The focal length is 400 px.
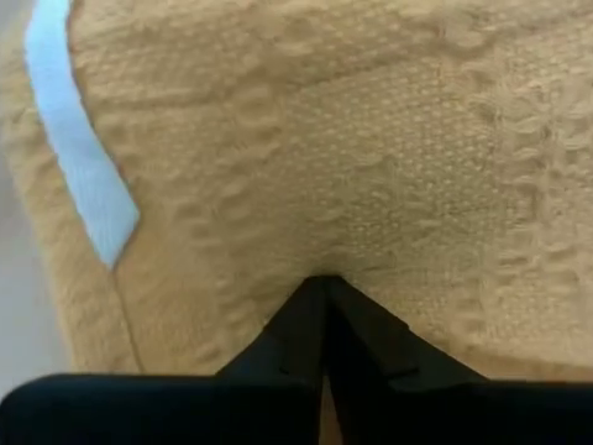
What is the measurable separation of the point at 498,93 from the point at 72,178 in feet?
0.357

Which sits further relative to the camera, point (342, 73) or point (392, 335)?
point (342, 73)

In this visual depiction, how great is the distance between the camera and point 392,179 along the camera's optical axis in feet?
0.334

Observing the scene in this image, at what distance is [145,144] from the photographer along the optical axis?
3.88 inches

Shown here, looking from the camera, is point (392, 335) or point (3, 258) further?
point (3, 258)

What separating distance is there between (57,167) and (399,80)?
90 millimetres

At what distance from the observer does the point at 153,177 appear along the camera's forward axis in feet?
0.325

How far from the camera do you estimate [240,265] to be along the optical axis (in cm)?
10.3

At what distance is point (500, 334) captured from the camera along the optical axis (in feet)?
0.351

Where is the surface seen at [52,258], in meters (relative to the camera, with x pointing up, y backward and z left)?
(-0.010, -0.100, 0.064)

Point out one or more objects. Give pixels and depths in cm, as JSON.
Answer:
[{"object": "yellow towel", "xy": [370, 161], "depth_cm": 10.1}, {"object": "pale blue tag", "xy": [77, 156], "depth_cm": 9.9}]

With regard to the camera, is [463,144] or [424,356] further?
[463,144]

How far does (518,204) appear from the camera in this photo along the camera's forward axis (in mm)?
104

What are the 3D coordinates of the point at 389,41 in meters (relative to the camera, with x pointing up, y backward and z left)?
(0.044, -0.099, -0.022)

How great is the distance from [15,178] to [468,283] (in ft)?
0.401

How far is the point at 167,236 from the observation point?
101mm

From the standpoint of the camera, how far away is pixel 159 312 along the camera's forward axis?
0.331 ft
